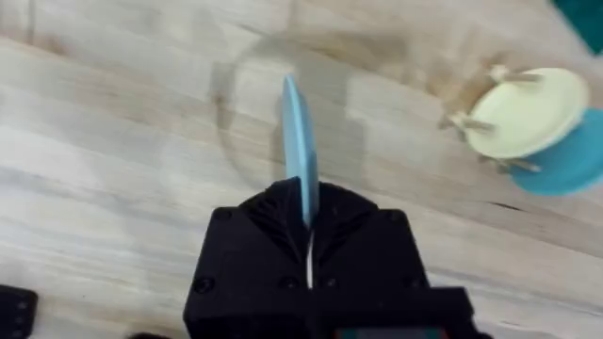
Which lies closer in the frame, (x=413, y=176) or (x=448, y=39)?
(x=448, y=39)

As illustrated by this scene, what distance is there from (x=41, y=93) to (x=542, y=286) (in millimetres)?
702

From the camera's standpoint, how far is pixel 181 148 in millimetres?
402

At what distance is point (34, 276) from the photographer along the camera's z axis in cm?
42.2

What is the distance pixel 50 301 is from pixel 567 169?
0.626 metres

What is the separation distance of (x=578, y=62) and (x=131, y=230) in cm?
58.9

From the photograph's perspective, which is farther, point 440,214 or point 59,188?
point 440,214

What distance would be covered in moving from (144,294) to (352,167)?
314 millimetres

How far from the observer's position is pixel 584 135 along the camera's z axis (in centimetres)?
37.3

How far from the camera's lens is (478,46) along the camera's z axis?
40.8 centimetres

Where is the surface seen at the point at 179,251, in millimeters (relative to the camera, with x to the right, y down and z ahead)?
(-159, 110, 435)

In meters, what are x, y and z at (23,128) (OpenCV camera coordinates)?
(-0.310, -0.040, 0.377)

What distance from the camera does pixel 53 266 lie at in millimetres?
422

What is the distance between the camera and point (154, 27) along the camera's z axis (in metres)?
0.365

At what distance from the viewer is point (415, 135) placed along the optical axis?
0.429 m

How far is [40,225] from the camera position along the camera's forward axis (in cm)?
40.7

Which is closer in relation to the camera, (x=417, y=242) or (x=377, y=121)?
(x=377, y=121)

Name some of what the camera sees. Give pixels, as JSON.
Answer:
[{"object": "blue plate", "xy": [300, 133]}]
